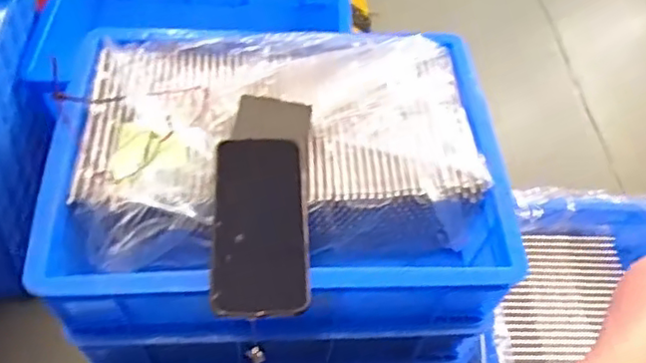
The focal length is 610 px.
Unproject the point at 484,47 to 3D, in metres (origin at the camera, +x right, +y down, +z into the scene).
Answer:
(0.380, -0.317, 1.437)

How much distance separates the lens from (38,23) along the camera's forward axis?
2.635ft

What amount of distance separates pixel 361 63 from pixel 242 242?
242 millimetres

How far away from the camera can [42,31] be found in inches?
31.67

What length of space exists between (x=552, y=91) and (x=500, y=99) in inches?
5.29

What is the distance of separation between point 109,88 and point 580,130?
0.923 m

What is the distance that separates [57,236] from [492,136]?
15.91 inches

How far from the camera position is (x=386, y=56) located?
2.076 feet

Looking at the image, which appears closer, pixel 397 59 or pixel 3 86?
pixel 397 59

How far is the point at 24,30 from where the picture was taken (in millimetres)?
759

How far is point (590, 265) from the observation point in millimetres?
810

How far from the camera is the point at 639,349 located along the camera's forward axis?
313 mm

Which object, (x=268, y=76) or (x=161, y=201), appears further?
(x=268, y=76)

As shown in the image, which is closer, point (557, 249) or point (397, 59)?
point (397, 59)

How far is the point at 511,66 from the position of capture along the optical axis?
1347 millimetres

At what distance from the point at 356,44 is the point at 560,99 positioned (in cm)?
75.8

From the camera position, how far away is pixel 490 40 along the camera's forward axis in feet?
4.680

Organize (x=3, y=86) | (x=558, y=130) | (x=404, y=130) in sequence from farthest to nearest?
(x=558, y=130) > (x=3, y=86) > (x=404, y=130)

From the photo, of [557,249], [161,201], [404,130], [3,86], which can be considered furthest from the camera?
[557,249]

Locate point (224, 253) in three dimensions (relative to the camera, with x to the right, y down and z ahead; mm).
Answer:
(-78, 57, 483)

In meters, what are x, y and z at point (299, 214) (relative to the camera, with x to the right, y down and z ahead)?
(-0.020, 0.028, 0.511)

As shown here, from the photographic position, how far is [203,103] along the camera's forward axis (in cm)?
59.3

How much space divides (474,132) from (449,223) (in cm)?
9.4
